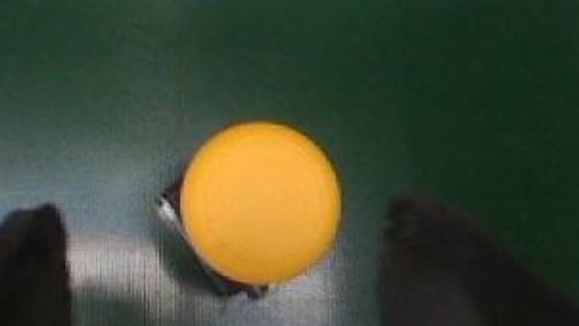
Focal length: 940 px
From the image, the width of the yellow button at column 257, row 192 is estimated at 33 mm.
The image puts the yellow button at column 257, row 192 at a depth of 192 mm.
